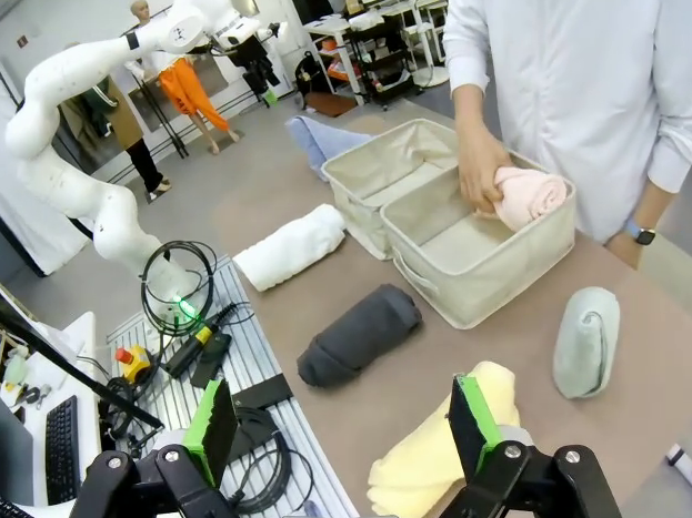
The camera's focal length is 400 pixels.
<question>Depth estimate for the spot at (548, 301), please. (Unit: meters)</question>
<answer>About 0.607 m</answer>
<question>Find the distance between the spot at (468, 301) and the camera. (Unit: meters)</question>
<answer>About 0.571 m</answer>
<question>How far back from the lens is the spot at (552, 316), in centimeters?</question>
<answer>About 58.4 cm</answer>
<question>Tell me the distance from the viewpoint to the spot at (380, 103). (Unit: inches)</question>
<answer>About 126.9 in</answer>
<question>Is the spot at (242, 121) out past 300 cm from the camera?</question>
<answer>Yes</answer>
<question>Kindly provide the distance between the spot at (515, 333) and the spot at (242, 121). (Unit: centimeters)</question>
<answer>About 408.5 cm</answer>
